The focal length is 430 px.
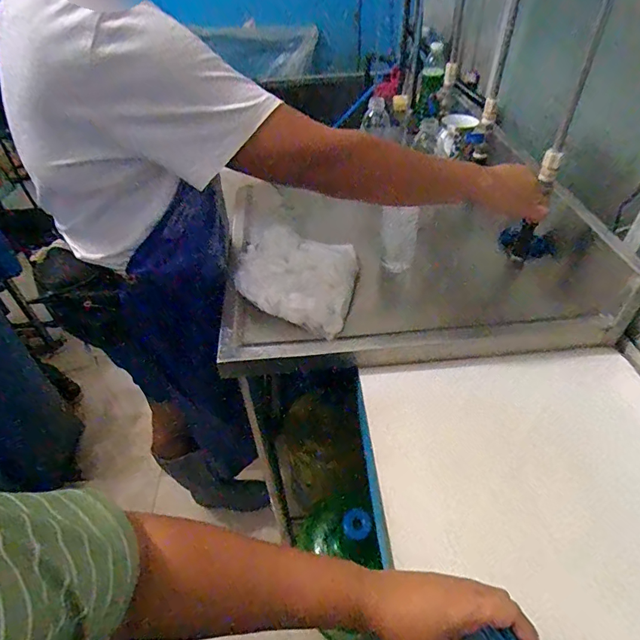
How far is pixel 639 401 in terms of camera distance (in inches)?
23.74

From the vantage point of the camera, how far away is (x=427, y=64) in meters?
1.132

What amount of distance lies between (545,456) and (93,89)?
2.455ft

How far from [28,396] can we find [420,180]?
1.689m

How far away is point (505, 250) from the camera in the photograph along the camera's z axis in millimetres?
785

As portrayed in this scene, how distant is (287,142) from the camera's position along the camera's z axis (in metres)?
0.538

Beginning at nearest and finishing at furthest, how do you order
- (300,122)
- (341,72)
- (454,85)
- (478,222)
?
(300,122) → (478,222) → (454,85) → (341,72)

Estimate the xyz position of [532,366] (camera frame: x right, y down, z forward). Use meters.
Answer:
(0.325, 0.072, 0.653)

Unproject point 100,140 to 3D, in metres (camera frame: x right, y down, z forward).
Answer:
(-0.266, -0.217, 0.516)

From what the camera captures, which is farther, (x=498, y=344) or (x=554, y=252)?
(x=554, y=252)

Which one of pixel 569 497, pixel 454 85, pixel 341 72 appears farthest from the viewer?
pixel 341 72

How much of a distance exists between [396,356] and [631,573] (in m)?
0.390

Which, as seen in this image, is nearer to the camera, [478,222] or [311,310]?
[311,310]

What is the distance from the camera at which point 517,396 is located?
64.4 centimetres

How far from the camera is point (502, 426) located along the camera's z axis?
2.105ft

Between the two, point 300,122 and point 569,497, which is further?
point 569,497

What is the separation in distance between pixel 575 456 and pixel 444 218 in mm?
420

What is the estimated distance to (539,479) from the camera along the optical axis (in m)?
0.609

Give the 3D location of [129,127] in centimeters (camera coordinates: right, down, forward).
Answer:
(-22.6, -22.9, 50.5)

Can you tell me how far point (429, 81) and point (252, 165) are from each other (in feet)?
2.811

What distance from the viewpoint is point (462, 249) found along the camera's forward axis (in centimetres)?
77.8

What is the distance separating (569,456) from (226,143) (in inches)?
24.49

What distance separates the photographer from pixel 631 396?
0.607m
